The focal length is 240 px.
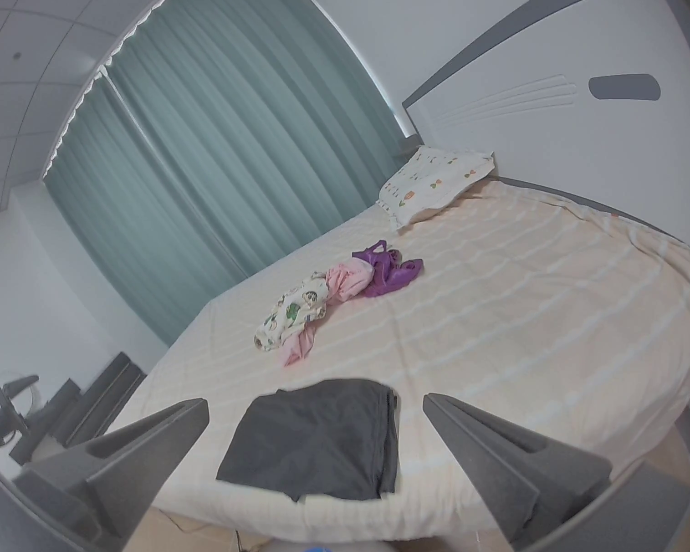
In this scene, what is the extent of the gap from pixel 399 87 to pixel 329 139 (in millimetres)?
612

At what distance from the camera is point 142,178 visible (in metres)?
1.519

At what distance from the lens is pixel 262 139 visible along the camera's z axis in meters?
1.521

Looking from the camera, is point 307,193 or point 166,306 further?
point 166,306

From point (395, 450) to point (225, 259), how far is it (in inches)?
79.48

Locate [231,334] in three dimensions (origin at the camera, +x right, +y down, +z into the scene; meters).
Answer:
(-0.484, 0.253, 0.923)

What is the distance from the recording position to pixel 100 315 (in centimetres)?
168.5

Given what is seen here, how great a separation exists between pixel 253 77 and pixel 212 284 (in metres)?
1.790

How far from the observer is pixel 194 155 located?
1.511 metres

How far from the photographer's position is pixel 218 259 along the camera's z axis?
1.906 m

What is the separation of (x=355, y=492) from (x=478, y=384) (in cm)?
22.4

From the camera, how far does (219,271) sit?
1.959 meters

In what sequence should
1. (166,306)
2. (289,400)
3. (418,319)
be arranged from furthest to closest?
(166,306) > (418,319) > (289,400)

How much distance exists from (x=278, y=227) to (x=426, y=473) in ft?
5.977

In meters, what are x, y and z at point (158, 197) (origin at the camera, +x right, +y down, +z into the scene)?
(-1.598, -0.712, 1.616)

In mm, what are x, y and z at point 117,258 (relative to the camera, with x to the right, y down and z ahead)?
(-2411, -209, 1816)

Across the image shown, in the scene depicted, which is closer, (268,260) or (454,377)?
(454,377)

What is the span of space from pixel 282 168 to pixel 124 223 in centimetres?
169.8

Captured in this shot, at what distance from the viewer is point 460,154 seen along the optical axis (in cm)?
84.3

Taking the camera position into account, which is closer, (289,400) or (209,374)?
(289,400)

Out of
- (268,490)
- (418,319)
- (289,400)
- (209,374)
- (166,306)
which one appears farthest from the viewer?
(166,306)

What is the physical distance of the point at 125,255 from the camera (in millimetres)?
1812

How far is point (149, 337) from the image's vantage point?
215.1cm
